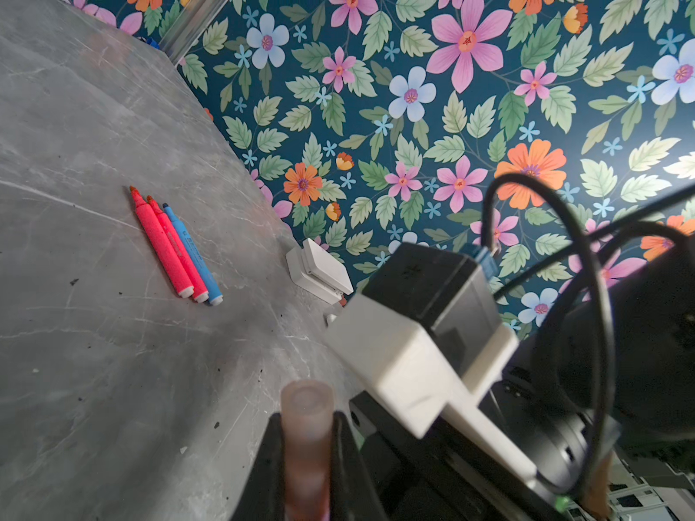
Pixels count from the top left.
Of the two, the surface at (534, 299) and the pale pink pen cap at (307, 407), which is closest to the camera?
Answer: pale pink pen cap at (307, 407)
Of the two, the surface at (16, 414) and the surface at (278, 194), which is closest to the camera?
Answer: surface at (16, 414)
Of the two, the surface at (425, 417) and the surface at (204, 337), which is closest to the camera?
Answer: surface at (425, 417)
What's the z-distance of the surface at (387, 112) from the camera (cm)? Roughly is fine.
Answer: 60
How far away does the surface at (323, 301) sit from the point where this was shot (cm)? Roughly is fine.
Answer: 58
